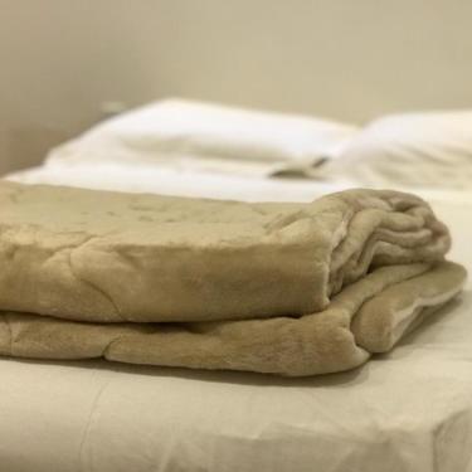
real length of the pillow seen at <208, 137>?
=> I make the pillow seen at <208, 137> about 0.65 meters.
